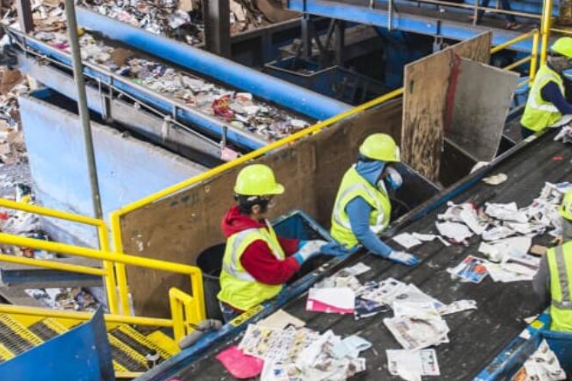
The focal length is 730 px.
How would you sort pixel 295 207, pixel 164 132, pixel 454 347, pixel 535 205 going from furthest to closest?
pixel 164 132 > pixel 295 207 > pixel 535 205 > pixel 454 347

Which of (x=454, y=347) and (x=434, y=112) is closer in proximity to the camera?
(x=454, y=347)

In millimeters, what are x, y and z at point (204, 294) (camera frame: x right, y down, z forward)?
(-596, 746, 5388)

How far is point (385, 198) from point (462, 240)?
0.58 m

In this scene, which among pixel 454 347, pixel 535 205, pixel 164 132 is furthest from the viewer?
pixel 164 132

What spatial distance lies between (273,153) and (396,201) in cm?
114

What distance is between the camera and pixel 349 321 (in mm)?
4136

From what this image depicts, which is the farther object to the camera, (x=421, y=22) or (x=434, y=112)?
(x=421, y=22)

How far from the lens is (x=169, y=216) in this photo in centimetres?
559

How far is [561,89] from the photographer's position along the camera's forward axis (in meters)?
6.53

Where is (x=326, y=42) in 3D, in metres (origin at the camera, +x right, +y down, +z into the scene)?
(0.76, -2.82, 13.73)

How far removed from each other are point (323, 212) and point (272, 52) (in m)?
7.26

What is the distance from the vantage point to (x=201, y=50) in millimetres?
9590

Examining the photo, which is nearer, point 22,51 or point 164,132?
point 164,132

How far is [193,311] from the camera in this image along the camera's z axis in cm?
490

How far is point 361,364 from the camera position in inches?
149

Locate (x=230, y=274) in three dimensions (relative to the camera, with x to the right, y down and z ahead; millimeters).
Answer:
(-338, 501, 4479)

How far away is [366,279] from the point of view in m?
4.52

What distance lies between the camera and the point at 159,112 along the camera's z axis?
326 inches

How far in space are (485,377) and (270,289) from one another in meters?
1.40

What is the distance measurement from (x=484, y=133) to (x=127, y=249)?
3584 mm

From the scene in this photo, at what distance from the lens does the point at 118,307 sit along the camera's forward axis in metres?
5.23

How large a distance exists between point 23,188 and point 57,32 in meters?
3.21
